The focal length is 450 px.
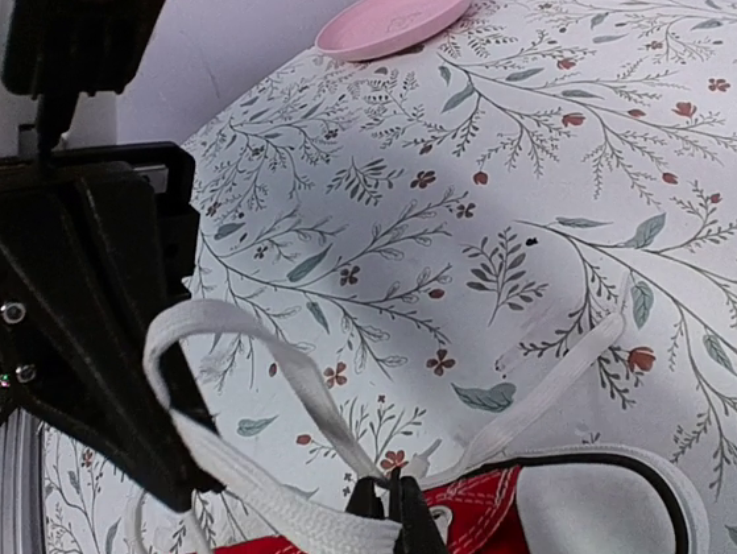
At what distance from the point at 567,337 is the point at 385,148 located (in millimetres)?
200

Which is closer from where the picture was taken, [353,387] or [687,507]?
[687,507]

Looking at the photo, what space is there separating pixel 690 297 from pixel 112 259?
0.671 ft

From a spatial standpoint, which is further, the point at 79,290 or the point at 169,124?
the point at 169,124

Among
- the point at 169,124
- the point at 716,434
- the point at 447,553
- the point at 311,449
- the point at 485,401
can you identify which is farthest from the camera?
the point at 169,124

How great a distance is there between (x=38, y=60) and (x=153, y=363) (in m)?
0.068

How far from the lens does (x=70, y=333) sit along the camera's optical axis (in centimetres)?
7.5

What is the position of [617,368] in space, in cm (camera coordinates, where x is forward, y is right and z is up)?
(15.8, 9.9, -3.7)

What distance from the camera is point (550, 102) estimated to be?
0.270 m

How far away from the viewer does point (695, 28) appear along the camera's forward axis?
24.9cm

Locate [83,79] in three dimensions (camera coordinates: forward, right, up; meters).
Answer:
(0.080, -0.064, 0.043)

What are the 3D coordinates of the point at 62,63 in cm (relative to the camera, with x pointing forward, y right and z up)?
(7.4, -6.6, 4.5)

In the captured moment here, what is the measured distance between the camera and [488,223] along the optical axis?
23.3cm

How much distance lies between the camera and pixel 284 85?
1.654 ft

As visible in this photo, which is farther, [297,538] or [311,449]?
[311,449]

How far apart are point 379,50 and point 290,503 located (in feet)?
1.401

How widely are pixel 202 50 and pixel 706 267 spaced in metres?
0.647

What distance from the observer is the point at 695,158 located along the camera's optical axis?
19.2cm

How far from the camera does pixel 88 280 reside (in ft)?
0.273

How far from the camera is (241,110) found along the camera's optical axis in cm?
52.1

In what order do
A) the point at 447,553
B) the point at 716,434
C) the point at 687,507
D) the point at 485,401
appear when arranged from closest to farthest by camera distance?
the point at 447,553
the point at 687,507
the point at 716,434
the point at 485,401

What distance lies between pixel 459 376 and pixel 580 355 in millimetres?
53

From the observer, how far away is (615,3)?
1.028 feet
